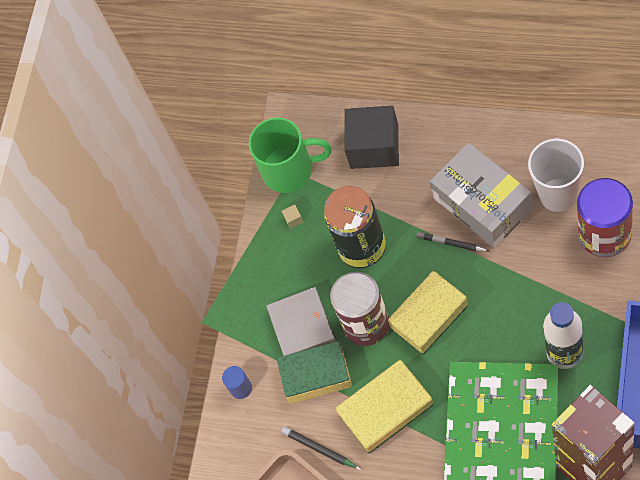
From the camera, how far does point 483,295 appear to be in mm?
2216

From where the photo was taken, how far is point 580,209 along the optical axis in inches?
83.70

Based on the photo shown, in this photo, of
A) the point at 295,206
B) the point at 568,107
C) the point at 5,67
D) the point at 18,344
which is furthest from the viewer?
the point at 5,67

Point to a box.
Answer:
(300, 322)

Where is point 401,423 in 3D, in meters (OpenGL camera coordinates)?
(0.110, -0.248, -2.136)

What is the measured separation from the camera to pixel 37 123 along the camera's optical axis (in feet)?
6.89

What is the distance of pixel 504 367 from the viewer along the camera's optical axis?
215.1 cm

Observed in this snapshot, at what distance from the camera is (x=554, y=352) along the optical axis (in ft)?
6.90

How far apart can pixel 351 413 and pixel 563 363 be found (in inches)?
11.58

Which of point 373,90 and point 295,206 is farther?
point 373,90

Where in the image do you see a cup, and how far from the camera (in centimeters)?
[556, 172], 224.9 centimeters

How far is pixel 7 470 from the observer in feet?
6.92

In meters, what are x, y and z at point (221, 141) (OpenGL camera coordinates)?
(-0.192, 0.192, -3.081)

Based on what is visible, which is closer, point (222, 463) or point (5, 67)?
point (222, 463)

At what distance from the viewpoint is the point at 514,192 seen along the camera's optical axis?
2206mm

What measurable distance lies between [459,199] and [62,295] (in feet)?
1.89

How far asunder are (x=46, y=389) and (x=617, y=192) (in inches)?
32.86

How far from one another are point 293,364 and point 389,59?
3.484 ft

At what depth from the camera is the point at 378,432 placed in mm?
2131
